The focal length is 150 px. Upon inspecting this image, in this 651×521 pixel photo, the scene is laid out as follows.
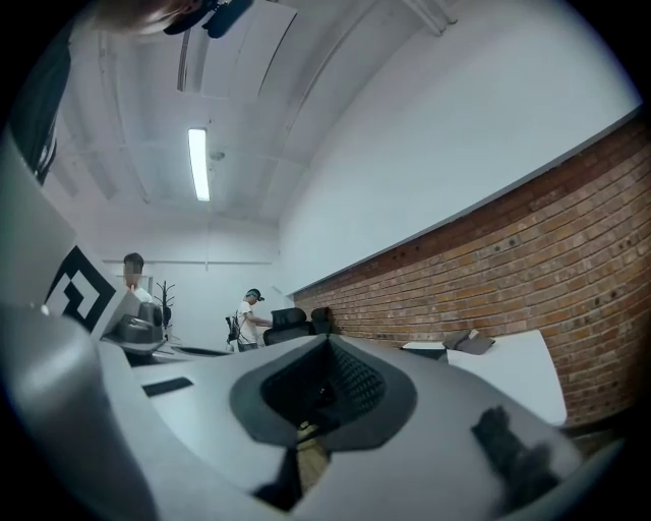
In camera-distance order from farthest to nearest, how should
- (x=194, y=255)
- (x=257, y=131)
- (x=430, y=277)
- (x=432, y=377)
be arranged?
(x=194, y=255) > (x=257, y=131) > (x=430, y=277) > (x=432, y=377)

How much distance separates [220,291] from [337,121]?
3.16 meters

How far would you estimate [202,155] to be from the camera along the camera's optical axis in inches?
50.17

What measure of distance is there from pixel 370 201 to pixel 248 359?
3.988 ft

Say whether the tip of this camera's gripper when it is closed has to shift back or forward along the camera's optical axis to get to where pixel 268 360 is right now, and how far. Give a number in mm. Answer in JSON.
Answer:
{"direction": "back", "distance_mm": 41}

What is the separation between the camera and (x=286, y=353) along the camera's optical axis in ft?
0.26

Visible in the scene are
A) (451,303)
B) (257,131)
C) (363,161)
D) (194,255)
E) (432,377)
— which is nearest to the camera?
(432,377)

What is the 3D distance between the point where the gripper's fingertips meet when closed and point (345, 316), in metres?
1.57

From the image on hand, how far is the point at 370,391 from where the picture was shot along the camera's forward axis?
60 mm

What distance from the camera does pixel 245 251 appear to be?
288.2 cm

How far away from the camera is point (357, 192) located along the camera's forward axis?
123.4cm

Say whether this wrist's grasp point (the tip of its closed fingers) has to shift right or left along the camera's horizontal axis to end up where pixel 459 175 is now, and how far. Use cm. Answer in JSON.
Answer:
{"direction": "right", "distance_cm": 67.2}

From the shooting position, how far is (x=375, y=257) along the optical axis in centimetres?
125.3

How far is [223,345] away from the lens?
6.904 feet

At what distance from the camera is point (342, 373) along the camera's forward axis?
8.6 centimetres

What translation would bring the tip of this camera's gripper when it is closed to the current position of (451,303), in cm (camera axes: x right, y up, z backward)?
(72.3, -20.2, -63.4)

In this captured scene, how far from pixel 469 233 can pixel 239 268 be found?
3.24m

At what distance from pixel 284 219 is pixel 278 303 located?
5.552ft

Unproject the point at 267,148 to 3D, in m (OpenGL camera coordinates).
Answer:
(-0.842, 1.543, -1.768)

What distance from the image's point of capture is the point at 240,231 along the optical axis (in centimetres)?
295.5

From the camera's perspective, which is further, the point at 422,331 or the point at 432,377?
the point at 422,331

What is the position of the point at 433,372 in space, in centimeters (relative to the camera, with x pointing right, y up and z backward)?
(4.7, -5.0, -5.1)

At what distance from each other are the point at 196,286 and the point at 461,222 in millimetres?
3496

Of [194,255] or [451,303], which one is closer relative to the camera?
[451,303]

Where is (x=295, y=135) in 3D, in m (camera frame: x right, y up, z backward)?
(-0.419, 1.594, -1.641)

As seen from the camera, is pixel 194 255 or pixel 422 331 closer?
pixel 422 331

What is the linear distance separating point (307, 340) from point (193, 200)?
3556mm
